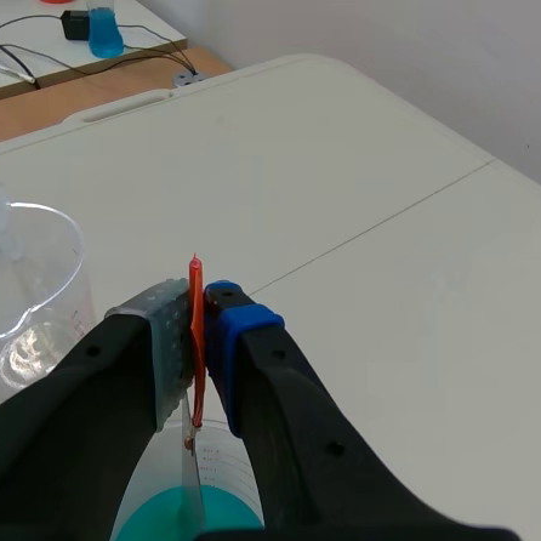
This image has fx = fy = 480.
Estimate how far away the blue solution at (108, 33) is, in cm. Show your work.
Real span ≈ 5.9 cm
Opposite edges: (89, 33), (119, 33)
Span in pixels = 119 - 89 = 30 px
Distance from the camera = focal length · real span / span in pixels = 480 · 5.9 / 30 = 94.4 cm
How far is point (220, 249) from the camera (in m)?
0.384
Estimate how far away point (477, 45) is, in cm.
56.3
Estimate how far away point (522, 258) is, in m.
0.399
